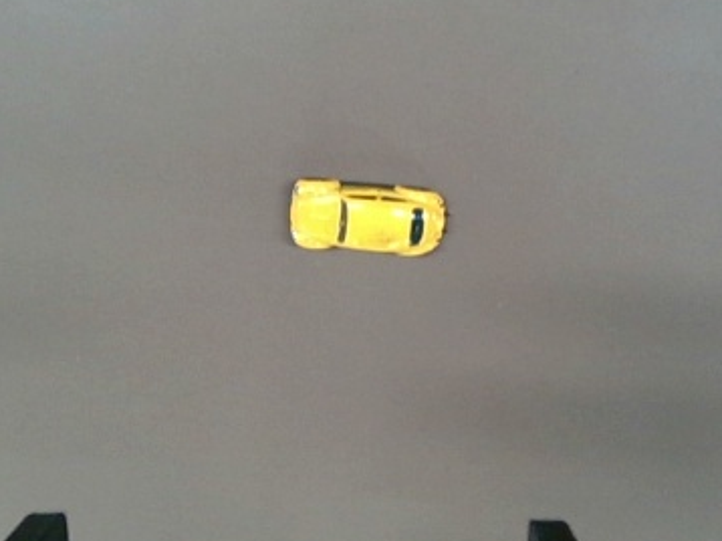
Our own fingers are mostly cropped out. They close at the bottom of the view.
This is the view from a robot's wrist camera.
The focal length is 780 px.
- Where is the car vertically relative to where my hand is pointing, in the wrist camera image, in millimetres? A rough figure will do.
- Should be 42 mm up.
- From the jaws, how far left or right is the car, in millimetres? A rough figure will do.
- Approximately 22 mm to the right.
